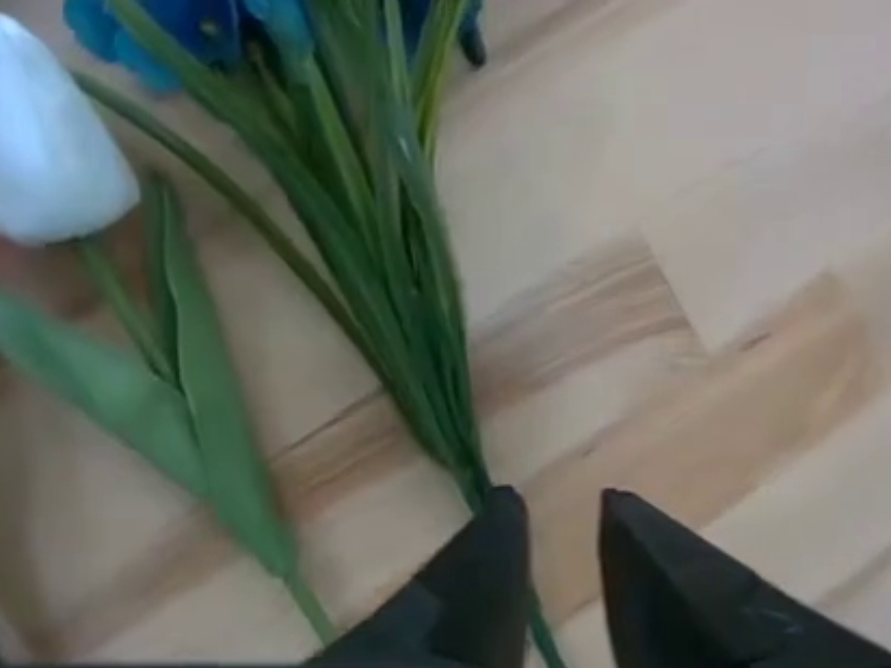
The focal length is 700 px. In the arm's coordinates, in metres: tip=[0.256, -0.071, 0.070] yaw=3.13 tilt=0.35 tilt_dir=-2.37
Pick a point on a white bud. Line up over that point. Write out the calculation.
White bud: pixel (16, 148)
Going straight down, the gripper lands at: (469, 441)
Offset right in the picture ≈ -0.092 m
Offset up in the picture ≈ 0.064 m
Picture right, in the arm's axes = (cos(yaw), sin(yaw)) = (cos(3.13), sin(3.13)) = (-1.000, 0.012)
Picture up, in the arm's axes = (-sin(yaw), cos(yaw)) = (-0.012, -1.000)
Move = offset right × picture right + offset up × picture up = -0.092 × (-1.000, 0.012) + 0.064 × (-0.012, -1.000) = (0.091, -0.065) m
Goal = tip + move = (0.256, -0.071) + (0.091, -0.065) = (0.347, -0.136) m
Length of the move = √(0.091² + (-0.065)²) = 0.112 m
Lined up before the move (within 0.02 m)? 0.112 ≥ 0.02, so no
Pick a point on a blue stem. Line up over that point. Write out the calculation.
Blue stem: pixel (420, 368)
Going straight down, the gripper lands at: (469, 441)
Offset right in the picture ≈ -0.013 m
Offset up in the picture ≈ 0.020 m
Picture right, in the arm's axes = (cos(yaw), sin(yaw)) = (cos(3.13), sin(3.13)) = (-1.000, 0.012)
Picture up, in the arm's axes = (-sin(yaw), cos(yaw)) = (-0.012, -1.000)
Move = offset right × picture right + offset up × picture up = -0.013 × (-1.000, 0.012) + 0.020 × (-0.012, -1.000) = (0.013, -0.020) m
Goal = tip + move = (0.256, -0.071) + (0.013, -0.020) = (0.269, -0.091) m
Length of the move = √(0.013² + (-0.020)²) = 0.024 m
Lined up before the move (within 0.02 m)? 0.024 ≥ 0.02, so no
